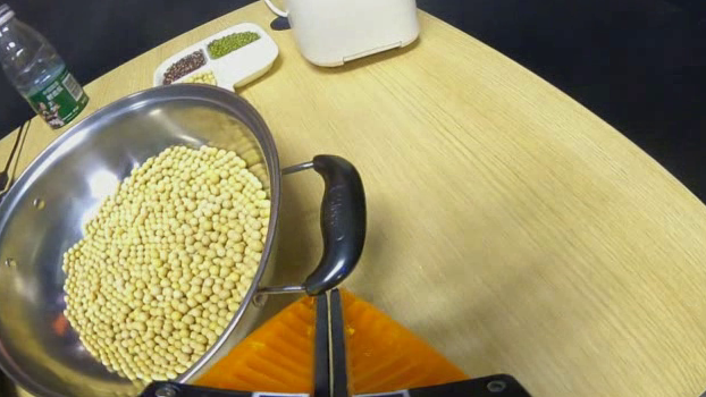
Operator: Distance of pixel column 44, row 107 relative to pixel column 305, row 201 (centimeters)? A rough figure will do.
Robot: 30 centimeters.
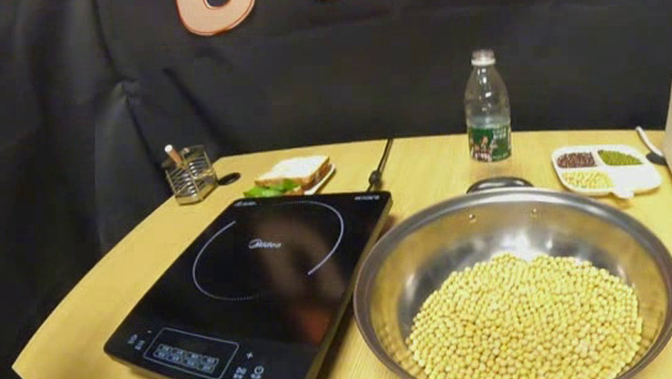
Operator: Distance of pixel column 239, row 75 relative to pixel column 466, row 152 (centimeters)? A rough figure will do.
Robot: 54 centimeters.
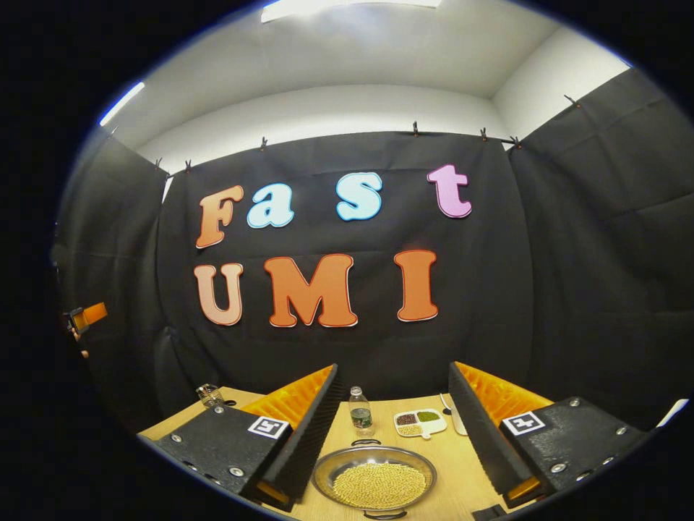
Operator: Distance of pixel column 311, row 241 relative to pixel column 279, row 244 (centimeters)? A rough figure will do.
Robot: 13 centimeters.
